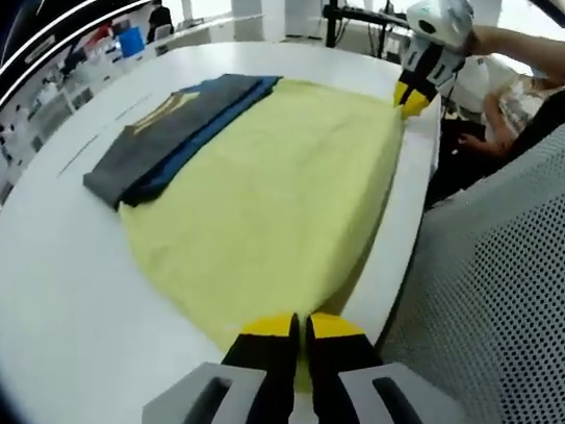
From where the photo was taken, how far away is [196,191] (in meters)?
0.201

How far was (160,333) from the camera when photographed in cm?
12.8

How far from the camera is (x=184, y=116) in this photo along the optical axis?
286mm

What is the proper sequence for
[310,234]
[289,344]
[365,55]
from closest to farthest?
[289,344] < [310,234] < [365,55]

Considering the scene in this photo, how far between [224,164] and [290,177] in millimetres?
72

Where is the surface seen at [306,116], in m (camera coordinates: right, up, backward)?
(0.029, 0.124, -0.267)

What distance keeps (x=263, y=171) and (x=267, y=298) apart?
120mm

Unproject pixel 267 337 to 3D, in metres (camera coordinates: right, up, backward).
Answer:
(-0.007, -0.054, -0.085)

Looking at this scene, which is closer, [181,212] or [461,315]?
[461,315]

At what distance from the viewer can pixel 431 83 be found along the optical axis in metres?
0.196

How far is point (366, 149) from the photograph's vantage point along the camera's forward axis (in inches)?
8.65

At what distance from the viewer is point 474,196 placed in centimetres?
12.7

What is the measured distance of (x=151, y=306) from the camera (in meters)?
0.140

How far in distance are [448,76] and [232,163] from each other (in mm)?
281

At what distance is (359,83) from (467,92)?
1.385m

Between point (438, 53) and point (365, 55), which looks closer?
point (438, 53)

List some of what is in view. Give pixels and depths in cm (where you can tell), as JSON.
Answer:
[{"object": "white table", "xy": [52, 287]}, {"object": "yellow garment", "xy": [271, 183], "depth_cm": 20.1}]

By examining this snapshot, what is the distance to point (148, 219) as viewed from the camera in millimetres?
183
